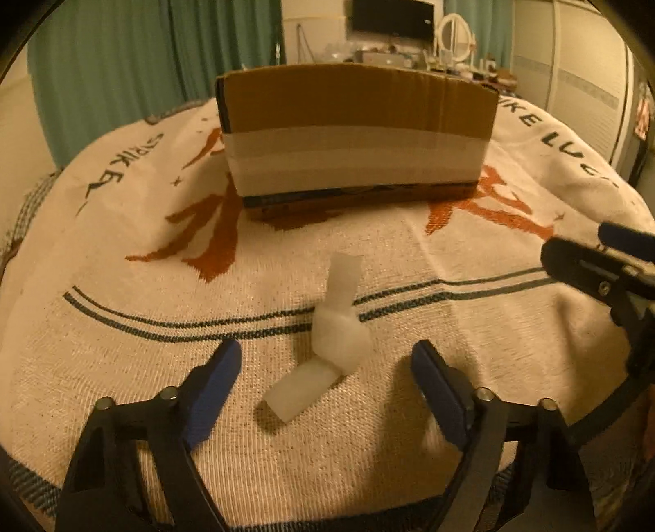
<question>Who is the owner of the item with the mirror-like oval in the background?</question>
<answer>The photo does not show who owns it, so I cannot tell.</answer>
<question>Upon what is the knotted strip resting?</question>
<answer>The knotted strip is resting on a cream-coloured fabric with dark stripes.</answer>
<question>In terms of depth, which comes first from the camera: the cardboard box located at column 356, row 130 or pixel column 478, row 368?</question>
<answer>pixel column 478, row 368</answer>
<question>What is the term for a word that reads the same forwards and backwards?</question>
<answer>Such a word is called a palindrome.</answer>
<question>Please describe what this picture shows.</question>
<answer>The picture shows a pale, translucent knotted strip and a cardboard box on a cream printed fabric, with dark gripper fingers in the foreground and a room with green curtains in the background.</answer>
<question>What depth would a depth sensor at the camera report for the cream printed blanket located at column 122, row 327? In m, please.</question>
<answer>approximately 0.113 m</answer>
